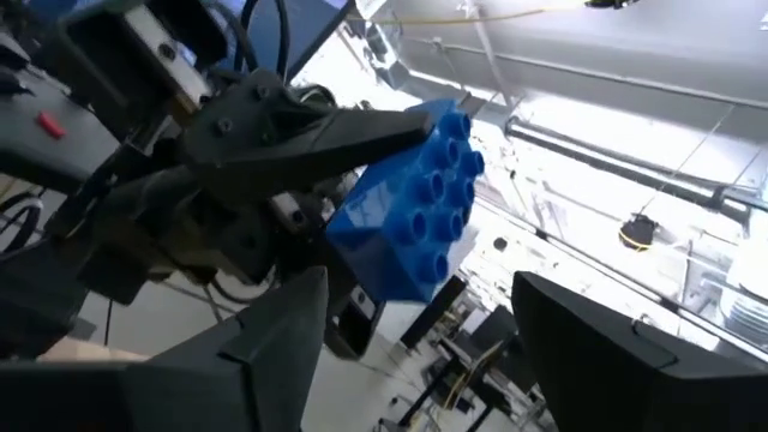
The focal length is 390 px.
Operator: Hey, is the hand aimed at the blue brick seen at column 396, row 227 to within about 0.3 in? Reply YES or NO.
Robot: NO.
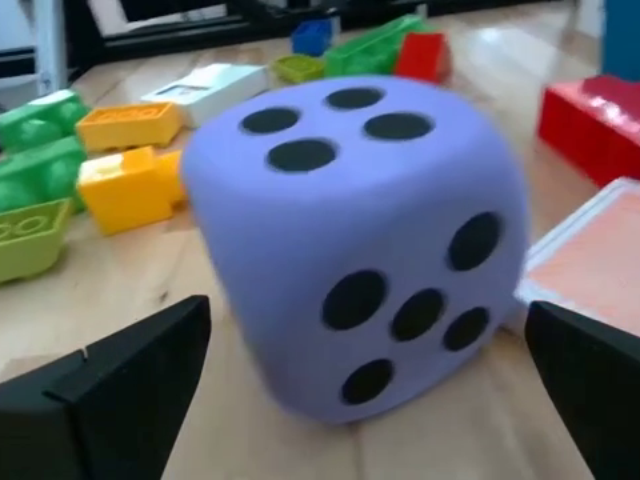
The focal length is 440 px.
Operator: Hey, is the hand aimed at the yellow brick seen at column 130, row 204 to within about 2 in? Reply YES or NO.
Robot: NO.
